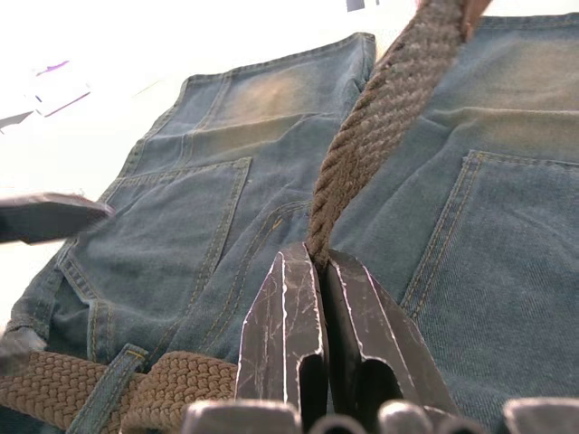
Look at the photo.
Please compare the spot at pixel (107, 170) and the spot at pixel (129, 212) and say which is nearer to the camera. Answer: The spot at pixel (129, 212).
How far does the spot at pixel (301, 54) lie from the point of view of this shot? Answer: 439 millimetres.
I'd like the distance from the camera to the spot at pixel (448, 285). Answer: 179 millimetres.
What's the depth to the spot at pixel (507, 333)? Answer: 155 millimetres.
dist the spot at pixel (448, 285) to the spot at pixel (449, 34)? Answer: 126 millimetres.
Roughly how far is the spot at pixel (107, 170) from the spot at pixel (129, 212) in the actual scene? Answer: 113 millimetres.
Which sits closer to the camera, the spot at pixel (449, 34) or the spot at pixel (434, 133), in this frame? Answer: The spot at pixel (449, 34).
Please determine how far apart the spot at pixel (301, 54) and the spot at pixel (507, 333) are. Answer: 389 millimetres.
